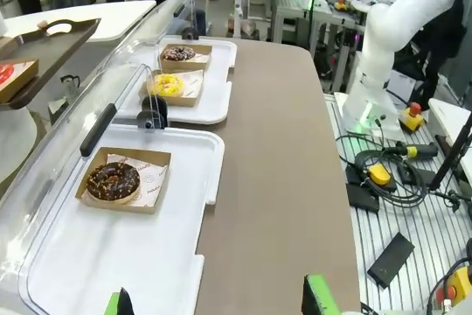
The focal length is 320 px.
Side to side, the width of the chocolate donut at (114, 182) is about 9.0 centimetres.
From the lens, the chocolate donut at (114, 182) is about 53.3 centimetres away.
